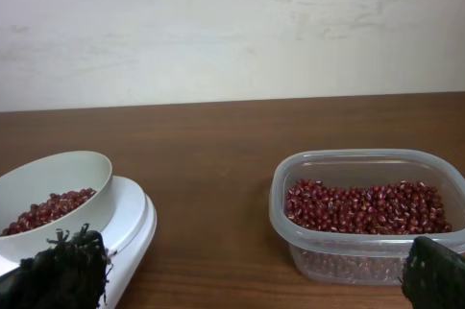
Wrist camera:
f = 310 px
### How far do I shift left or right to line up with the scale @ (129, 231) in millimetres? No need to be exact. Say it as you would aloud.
Left one hundred twenty-four millimetres.

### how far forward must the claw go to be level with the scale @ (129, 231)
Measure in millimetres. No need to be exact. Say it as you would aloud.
One hundred fifty-six millimetres.

